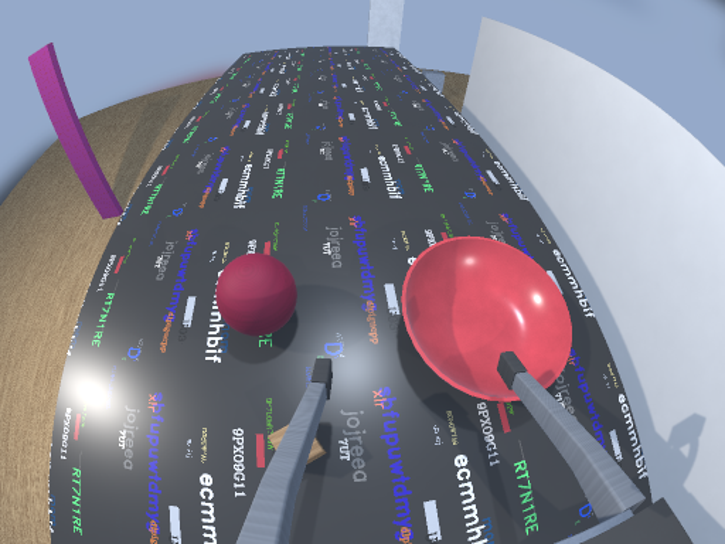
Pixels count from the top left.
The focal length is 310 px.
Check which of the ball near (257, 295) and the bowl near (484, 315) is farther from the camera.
bowl
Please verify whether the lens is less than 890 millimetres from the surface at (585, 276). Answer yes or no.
Yes.
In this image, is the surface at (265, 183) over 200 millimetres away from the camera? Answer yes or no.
Yes.
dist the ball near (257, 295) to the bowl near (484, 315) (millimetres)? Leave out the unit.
200
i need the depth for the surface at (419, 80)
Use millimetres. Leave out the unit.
688
